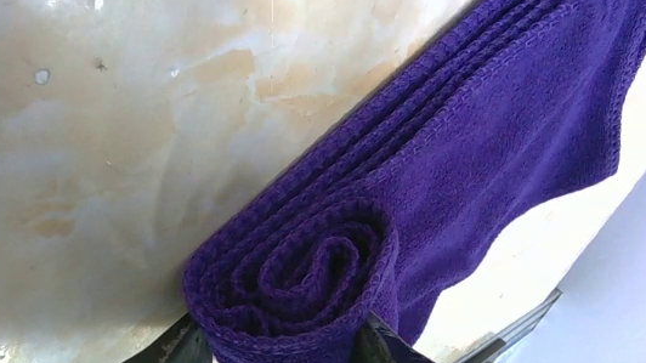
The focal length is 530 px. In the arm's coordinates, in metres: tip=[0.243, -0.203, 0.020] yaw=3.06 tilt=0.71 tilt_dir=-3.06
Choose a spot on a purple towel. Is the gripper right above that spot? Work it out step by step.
Purple towel: pixel (485, 134)
Where the gripper would land: (276, 318)
Error right in the image ≈ 0.087 m
Error up in the image ≈ 0.026 m
Image right, in the arm's axes = (cos(yaw), sin(yaw)) = (cos(3.06), sin(3.06)) = (-0.997, 0.082)
Image up, in the arm's axes = (-sin(yaw), cos(yaw)) = (-0.082, -0.997)
Move = error right × image right + error up × image up = 0.087 × (-0.997, 0.082) + 0.026 × (-0.082, -0.997) = (-0.089, -0.019) m
New position = tip + move = (0.243, -0.203) + (-0.089, -0.019) = (0.154, -0.222) m
Length of the move = √((-0.089)² + (-0.019)²) = 0.091 m
Lined up (within 0.02 m)? 0.091 ≥ 0.02, so no
